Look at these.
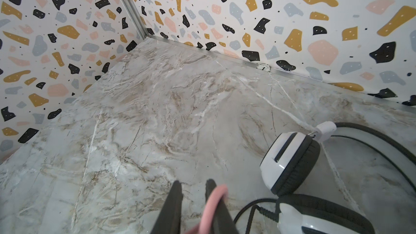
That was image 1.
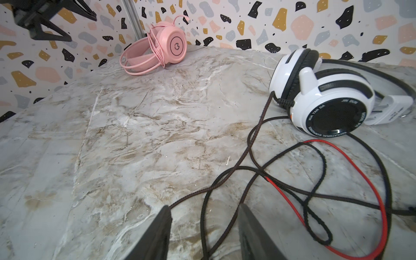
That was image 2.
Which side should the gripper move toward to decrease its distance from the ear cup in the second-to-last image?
right
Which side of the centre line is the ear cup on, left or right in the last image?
right
